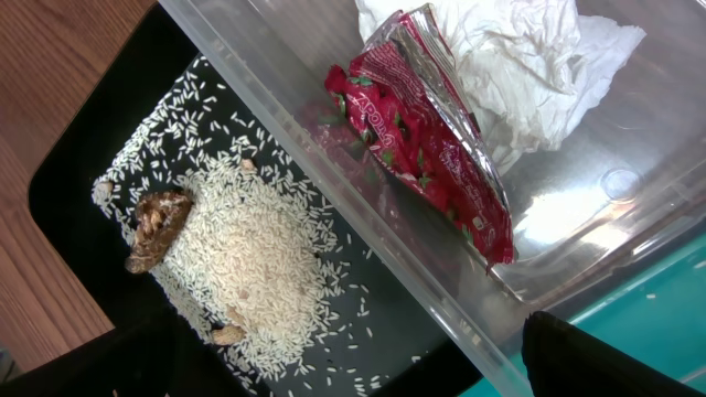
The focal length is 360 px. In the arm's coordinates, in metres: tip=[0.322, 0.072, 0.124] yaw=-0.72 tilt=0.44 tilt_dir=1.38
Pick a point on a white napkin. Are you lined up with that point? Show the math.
White napkin: at (541, 55)
Spot straight below the gripper: (401, 240)
Error right in the picture ~ 0.066 m
Error up in the picture ~ 0.096 m
Picture right, in the arm's axes = (cos(yaw), sin(yaw)) = (cos(-0.72), sin(-0.72)) = (0.752, -0.659)
Picture up, in the arm's axes = (-sin(yaw), cos(yaw)) = (0.659, 0.752)
Move = error right * picture right + error up * picture up = 0.066 * (0.752, -0.659) + 0.096 * (0.659, 0.752) = (0.113, 0.029) m
New position = tip + move = (0.322, 0.072) + (0.113, 0.029) = (0.435, 0.101) m
Distance to move = sqrt(0.113**2 + 0.029**2) = 0.117 m
Lined up (within 0.02 m)? 0.117 >= 0.02, so no
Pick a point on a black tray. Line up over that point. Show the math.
Black tray: at (158, 53)
Spot straight below the gripper: (401, 240)
Error right in the picture ~ -0.154 m
Error up in the picture ~ 0.116 m
Picture right, in the arm's axes = (cos(yaw), sin(yaw)) = (cos(-0.72), sin(-0.72)) = (0.752, -0.659)
Picture up, in the arm's axes = (-sin(yaw), cos(yaw)) = (0.659, 0.752)
Move = error right * picture right + error up * picture up = -0.154 * (0.752, -0.659) + 0.116 * (0.659, 0.752) = (-0.039, 0.189) m
New position = tip + move = (0.322, 0.072) + (-0.039, 0.189) = (0.283, 0.261) m
Distance to move = sqrt((-0.039)**2 + 0.189**2) = 0.193 m
Lined up already (within 0.02 m)? 0.193 >= 0.02, so no
